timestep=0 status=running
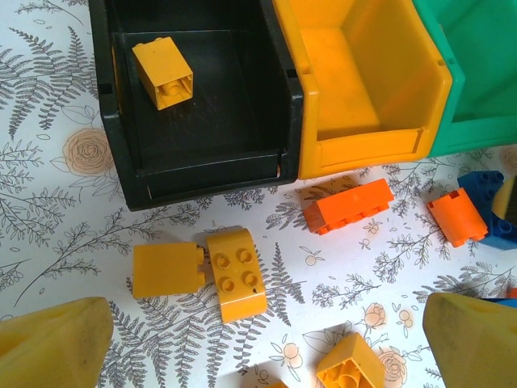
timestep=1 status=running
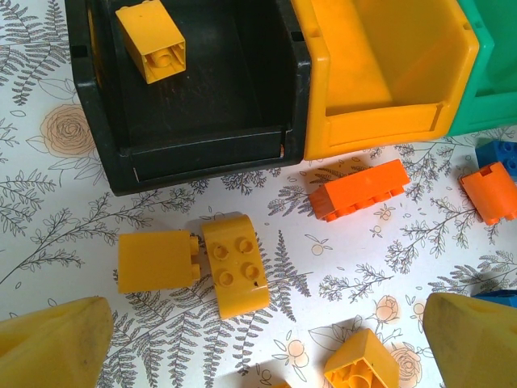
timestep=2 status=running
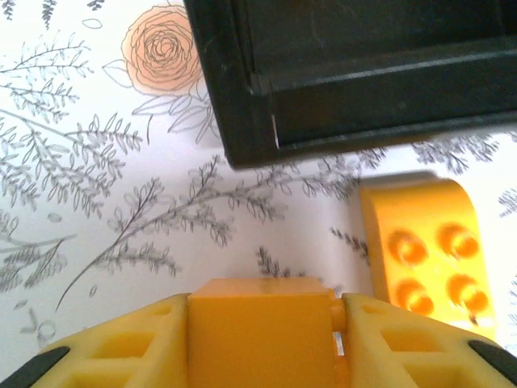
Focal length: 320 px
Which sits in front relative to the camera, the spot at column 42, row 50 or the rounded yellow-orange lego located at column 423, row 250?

rounded yellow-orange lego located at column 423, row 250

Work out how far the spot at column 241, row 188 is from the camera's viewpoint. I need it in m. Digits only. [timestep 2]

0.124

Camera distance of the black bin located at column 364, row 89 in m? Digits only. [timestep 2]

0.082

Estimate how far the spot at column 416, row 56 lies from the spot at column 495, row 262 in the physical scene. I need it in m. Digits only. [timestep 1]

0.178

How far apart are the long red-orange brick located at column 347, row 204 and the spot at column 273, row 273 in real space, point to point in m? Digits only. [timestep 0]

0.076

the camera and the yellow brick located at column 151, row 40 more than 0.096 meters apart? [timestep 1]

yes

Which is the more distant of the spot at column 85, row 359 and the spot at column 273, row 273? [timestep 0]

spot at column 273, row 273

